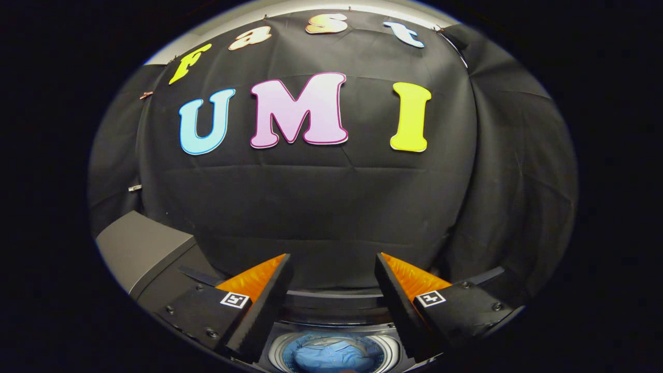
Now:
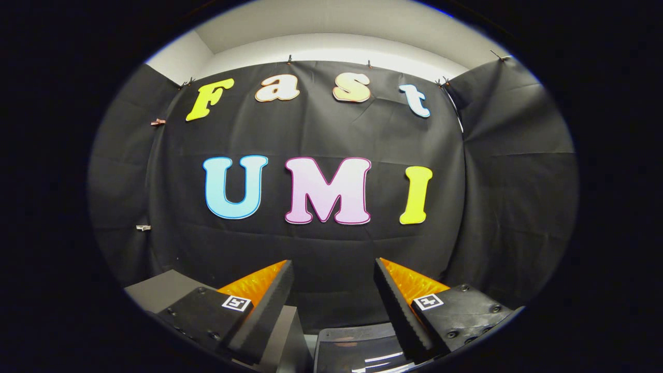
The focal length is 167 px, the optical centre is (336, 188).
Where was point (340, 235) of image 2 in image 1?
[313, 160]
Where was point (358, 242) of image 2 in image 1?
[336, 164]
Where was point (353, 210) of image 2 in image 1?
[325, 126]
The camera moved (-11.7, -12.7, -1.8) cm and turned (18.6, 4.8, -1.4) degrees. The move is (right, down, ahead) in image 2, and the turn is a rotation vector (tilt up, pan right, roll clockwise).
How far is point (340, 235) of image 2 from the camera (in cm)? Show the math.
Same point in image 1: (313, 160)
Lens distortion: too large to triangulate
Depth ≈ 53.4 cm
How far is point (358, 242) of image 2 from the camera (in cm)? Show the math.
Same point in image 1: (336, 164)
Lens distortion: too large to triangulate
Depth ≈ 53.6 cm
